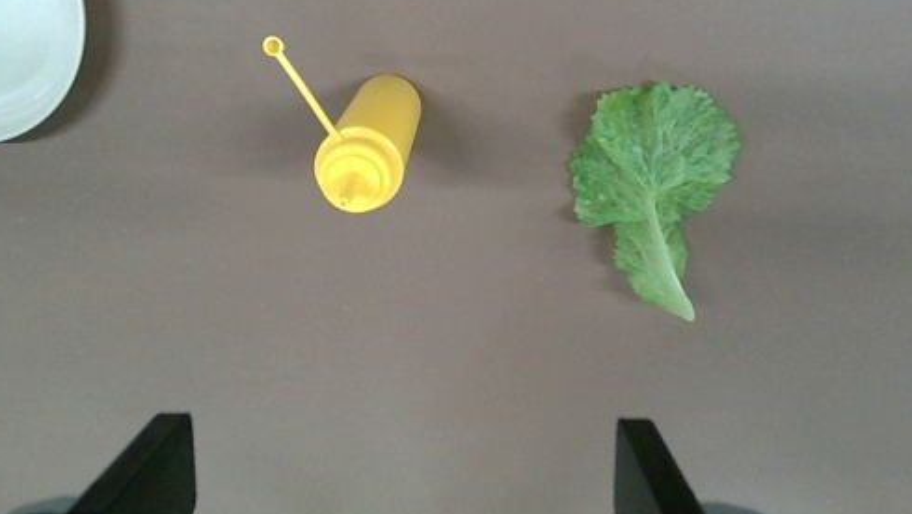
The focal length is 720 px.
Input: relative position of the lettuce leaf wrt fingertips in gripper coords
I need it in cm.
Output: The fingertips need to go 15.0cm right, 3.0cm up and 34.2cm forward.
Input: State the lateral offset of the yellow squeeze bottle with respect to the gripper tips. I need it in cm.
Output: Close to 3.7cm left.
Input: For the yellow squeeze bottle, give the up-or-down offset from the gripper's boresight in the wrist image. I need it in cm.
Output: Jog 4.1cm up.
